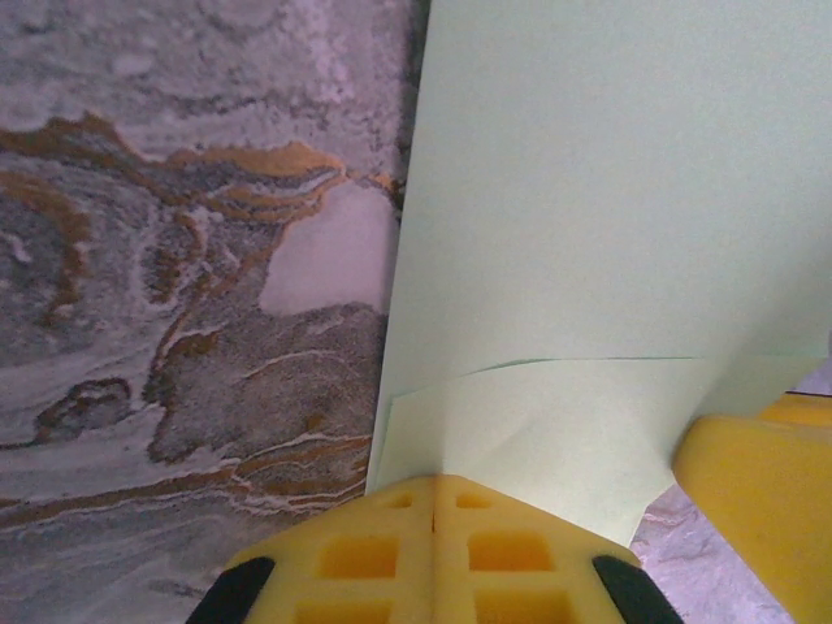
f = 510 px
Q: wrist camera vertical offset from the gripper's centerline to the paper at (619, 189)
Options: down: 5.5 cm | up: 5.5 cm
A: up: 5.5 cm
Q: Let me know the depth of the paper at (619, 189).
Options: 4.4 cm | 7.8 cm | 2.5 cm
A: 7.8 cm
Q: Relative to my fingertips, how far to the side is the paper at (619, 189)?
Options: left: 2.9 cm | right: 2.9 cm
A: right: 2.9 cm
